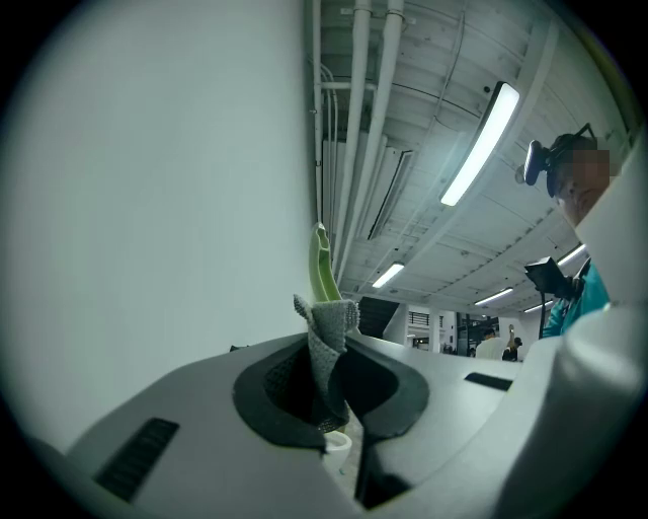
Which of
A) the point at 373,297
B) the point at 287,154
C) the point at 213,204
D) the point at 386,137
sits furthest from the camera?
the point at 373,297

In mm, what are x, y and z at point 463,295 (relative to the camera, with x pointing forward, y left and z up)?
(3327, -3911, -1007)

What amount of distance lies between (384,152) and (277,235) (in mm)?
1143

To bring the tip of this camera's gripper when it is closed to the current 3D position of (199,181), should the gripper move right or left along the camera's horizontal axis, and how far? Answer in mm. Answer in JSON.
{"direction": "left", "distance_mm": 353}

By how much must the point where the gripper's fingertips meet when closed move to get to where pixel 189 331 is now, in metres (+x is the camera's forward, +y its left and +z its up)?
(0.269, 0.442, -0.184)

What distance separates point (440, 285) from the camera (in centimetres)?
321.0

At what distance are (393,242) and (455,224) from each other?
1001 millimetres

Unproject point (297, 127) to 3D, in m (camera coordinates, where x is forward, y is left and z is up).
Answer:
(0.797, 0.164, 0.849)

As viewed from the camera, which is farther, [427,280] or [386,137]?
[427,280]

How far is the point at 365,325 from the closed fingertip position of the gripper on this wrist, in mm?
5430

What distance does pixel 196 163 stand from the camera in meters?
0.30

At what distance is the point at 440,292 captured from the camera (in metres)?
3.48

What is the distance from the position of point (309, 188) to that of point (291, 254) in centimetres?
68.5

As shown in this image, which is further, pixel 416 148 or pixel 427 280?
pixel 427 280

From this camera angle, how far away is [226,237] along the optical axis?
1.672 ft

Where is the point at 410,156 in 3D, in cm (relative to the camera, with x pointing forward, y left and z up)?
(110.5, -78.2, 91.6)

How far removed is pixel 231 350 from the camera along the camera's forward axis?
0.61 metres

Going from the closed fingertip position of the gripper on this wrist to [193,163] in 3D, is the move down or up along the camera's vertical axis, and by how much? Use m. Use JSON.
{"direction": "up", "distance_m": 0.308}

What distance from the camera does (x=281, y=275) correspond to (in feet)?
3.93

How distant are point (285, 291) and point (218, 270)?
88.5 cm

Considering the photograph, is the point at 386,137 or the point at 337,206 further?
the point at 337,206

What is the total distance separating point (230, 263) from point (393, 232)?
2.29 meters

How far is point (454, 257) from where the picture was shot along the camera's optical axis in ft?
7.60

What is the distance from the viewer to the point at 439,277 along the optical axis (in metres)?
2.94

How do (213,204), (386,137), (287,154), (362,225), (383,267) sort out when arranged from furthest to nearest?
(383,267) → (362,225) → (386,137) → (287,154) → (213,204)

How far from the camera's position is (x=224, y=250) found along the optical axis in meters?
0.51

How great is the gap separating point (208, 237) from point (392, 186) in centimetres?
155.5
